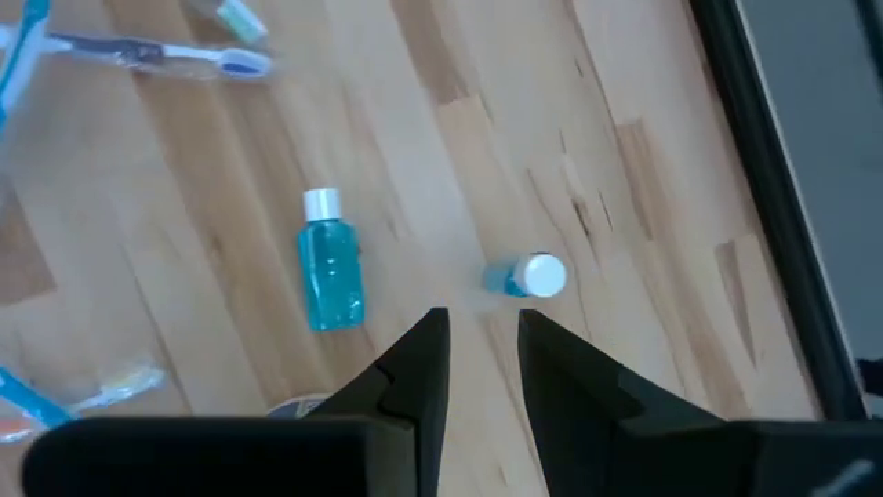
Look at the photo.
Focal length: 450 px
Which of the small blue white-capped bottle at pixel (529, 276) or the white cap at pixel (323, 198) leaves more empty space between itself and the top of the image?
The small blue white-capped bottle
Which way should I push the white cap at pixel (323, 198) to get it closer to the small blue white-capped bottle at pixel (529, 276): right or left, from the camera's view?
Right
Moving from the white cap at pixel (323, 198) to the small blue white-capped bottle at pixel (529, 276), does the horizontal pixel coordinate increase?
Yes
